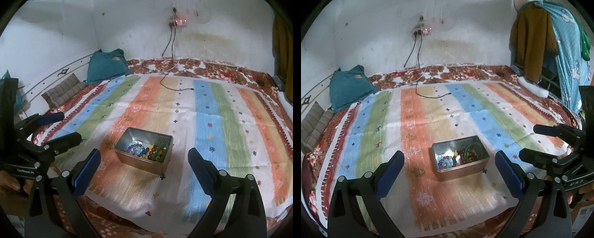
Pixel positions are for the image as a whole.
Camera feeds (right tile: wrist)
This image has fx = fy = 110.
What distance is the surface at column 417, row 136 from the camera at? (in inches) It's about 15.9 in away.
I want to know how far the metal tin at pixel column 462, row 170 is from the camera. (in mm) That's 264 mm.
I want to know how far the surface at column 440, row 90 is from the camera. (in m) Approximately 0.725 m.
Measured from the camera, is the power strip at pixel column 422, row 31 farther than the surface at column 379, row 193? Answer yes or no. yes
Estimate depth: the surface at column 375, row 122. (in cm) That's 44.5 cm.
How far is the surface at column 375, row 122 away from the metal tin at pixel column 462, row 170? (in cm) Straight line: 43.2 cm.
